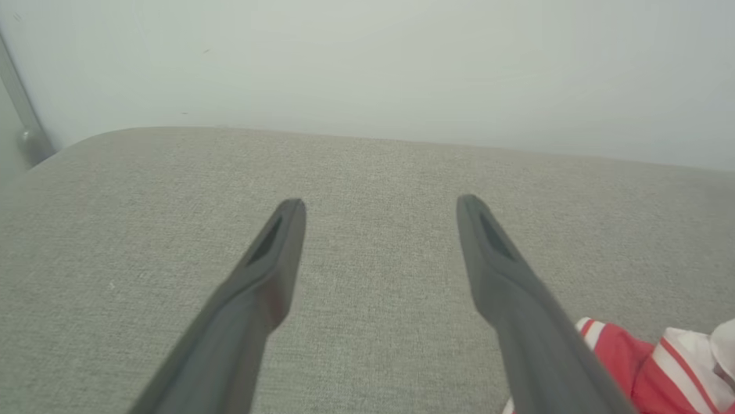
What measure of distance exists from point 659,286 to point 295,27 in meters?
0.549

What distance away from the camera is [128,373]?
0.718 ft

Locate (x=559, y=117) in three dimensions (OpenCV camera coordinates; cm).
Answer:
(31.6, -14.8, 59.7)

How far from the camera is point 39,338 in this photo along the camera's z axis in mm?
236

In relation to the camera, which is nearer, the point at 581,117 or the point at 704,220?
the point at 704,220

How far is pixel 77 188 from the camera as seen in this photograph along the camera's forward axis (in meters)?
0.365

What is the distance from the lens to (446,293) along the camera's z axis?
0.259 metres

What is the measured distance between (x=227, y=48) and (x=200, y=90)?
93 mm

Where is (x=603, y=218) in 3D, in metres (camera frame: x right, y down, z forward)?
(0.212, 0.011, 0.328)

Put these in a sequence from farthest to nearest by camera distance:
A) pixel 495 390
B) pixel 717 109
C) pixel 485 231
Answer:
1. pixel 717 109
2. pixel 495 390
3. pixel 485 231

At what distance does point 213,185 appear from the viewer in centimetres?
36.3

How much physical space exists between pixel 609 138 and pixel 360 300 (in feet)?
1.882

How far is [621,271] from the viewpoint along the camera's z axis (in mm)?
276

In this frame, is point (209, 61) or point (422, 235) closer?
point (422, 235)

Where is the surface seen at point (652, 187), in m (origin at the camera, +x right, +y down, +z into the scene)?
(0.301, -0.020, 0.376)

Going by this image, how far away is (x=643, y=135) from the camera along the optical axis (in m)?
0.599

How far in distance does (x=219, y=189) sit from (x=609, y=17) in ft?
1.849

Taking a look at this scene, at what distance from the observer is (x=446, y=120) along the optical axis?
0.622m

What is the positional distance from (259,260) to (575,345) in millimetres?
64

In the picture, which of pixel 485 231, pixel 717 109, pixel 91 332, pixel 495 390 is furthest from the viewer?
pixel 717 109

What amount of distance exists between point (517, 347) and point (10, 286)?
335mm

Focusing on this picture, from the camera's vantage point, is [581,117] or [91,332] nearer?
[91,332]

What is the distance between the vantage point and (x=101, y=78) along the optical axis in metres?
0.652
